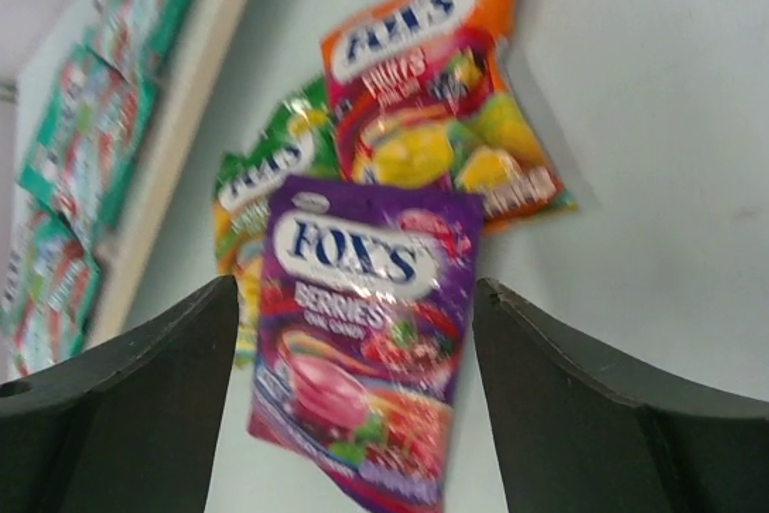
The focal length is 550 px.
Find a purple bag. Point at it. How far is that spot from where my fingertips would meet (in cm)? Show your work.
Where the fingertips would meet: at (353, 289), depth ≈ 14.9 cm
Purple bag: at (359, 352), depth ≈ 27.4 cm
Ahead = object depth - fingertip depth = 27.4 - 14.9 = 12.5 cm
Right of the fingertips ≈ 0.2 cm
Down from the fingertips ≈ 4.6 cm
Total distance = sqrt(ahead^2 + right^2 + down^2) = sqrt(12.5^2 + 0.2^2 + 4.6^2) = 13.3 cm
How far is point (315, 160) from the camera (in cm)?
33.4
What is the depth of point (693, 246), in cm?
21.4
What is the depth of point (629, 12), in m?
0.241
